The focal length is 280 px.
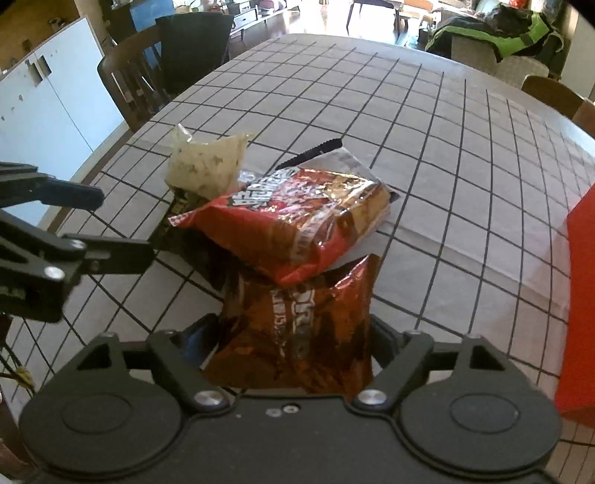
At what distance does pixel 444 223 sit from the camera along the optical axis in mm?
188

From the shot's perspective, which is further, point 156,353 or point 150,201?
point 150,201

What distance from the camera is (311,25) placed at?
249.3 cm

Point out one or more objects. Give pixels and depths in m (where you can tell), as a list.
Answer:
- white cabinet (48,112)
- pale yellow bag (208,164): 0.180 m
- dark orange bag (298,317): 0.110 m
- red bag (298,212)

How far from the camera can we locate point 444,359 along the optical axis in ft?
0.24

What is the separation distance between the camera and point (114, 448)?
3.4 centimetres

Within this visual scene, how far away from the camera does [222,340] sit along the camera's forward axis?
117 mm

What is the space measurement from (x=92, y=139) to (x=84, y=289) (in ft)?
5.81

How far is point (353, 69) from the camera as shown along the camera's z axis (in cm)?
31.3

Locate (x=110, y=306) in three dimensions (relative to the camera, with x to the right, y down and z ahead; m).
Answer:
(-0.141, 0.041, 0.177)

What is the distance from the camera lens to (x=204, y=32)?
72.2 centimetres

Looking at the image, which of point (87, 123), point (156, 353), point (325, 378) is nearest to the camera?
point (156, 353)

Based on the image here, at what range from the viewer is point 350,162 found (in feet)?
0.66

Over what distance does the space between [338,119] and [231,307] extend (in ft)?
0.73

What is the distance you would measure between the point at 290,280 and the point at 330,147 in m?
0.15

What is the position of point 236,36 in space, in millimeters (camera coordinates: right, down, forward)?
(-573, -2203, 2124)

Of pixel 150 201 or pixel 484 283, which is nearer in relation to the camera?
pixel 484 283

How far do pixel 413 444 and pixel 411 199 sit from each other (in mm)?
192
